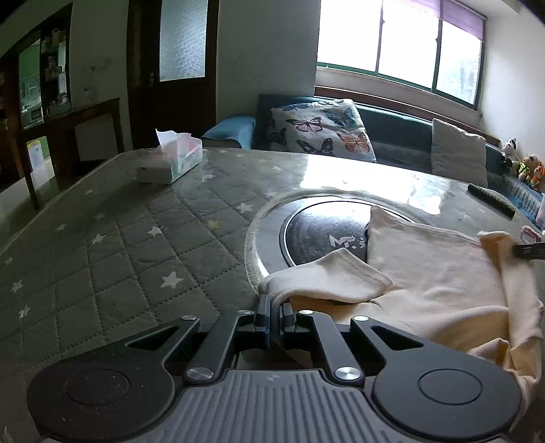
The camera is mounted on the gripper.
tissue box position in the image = (x=170, y=159)
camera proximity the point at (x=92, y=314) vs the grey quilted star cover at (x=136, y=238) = The point at (x=92, y=314)
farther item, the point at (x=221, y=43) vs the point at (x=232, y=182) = The point at (x=221, y=43)
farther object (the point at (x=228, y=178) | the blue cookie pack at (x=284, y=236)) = No blue cookie pack in this image
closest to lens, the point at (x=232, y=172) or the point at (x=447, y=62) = The point at (x=232, y=172)
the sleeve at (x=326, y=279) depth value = 22.6 centimetres
